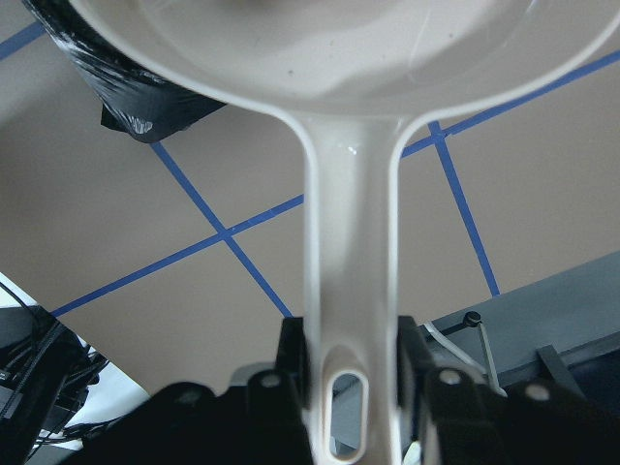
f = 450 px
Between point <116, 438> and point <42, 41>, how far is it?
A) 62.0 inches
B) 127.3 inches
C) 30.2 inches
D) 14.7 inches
D)
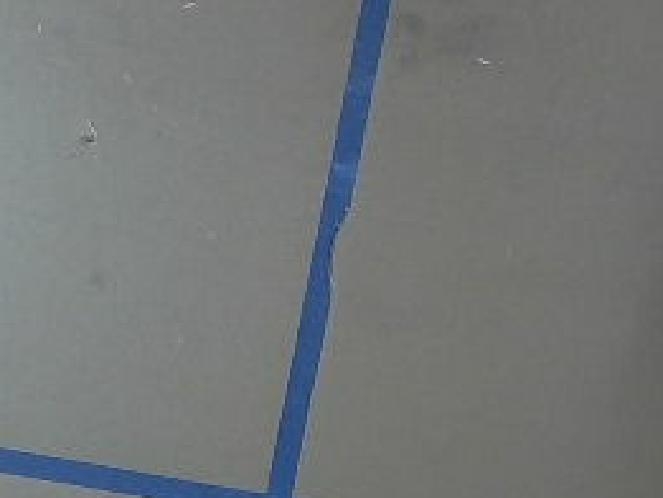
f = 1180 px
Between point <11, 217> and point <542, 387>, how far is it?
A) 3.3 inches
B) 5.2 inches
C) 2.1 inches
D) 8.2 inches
D)
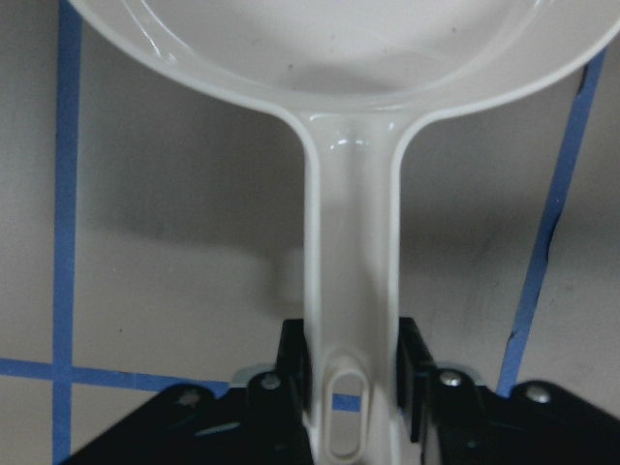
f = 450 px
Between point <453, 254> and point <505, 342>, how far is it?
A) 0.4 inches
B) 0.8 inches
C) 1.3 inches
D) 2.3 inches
D)
